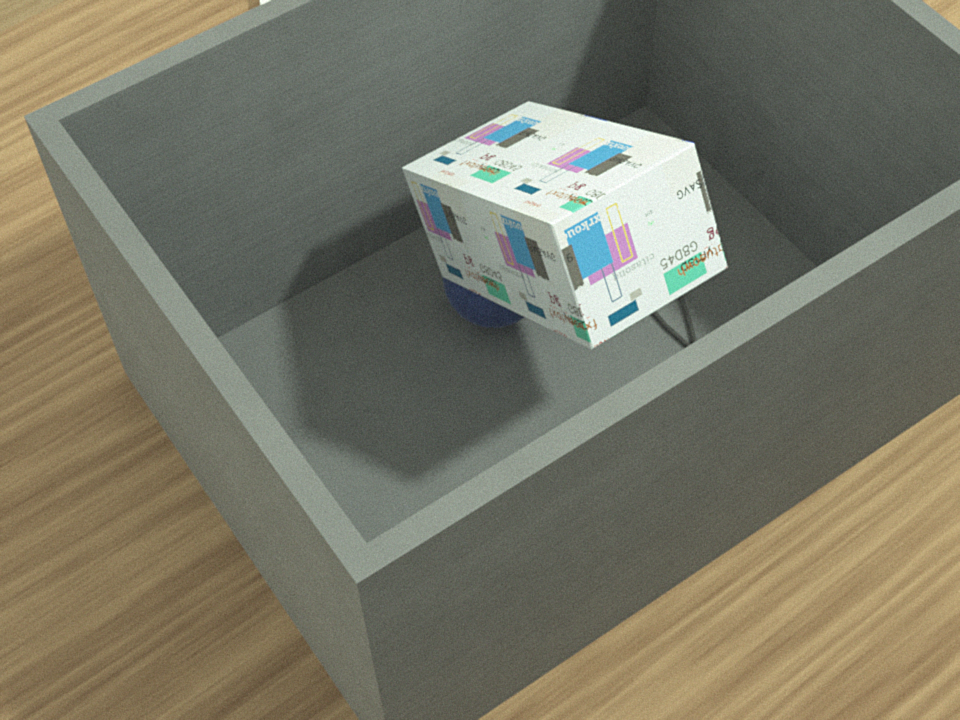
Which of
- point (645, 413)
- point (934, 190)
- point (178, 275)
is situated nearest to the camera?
point (645, 413)

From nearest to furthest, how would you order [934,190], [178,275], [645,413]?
[645,413] < [934,190] < [178,275]

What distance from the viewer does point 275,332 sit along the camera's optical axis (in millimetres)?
896

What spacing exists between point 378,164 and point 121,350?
184 mm

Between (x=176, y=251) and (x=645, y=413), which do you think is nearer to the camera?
(x=645, y=413)

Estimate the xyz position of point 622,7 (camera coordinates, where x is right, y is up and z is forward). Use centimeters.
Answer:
(8.7, 21.6, 90.4)

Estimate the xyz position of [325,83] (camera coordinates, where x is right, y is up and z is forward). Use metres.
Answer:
(-0.083, 0.149, 0.794)

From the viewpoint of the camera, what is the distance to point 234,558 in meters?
0.814

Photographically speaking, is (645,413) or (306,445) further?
(306,445)

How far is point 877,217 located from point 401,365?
11.35 inches

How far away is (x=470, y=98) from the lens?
877 millimetres

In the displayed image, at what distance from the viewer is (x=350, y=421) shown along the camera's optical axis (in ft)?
2.818

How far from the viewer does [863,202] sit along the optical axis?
0.841 meters

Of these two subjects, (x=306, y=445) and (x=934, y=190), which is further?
(x=306, y=445)

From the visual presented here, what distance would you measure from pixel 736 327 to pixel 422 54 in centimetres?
29.0

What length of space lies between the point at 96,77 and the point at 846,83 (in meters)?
0.520

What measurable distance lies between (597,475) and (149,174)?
0.297 metres

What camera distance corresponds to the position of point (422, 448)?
848 mm

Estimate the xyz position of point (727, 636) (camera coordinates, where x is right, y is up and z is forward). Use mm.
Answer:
(131, -147, 782)

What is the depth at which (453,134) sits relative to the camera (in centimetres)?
89.2

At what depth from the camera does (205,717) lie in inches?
30.04

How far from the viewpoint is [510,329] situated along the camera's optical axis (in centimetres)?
89.4

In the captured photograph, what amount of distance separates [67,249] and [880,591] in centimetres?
53.7
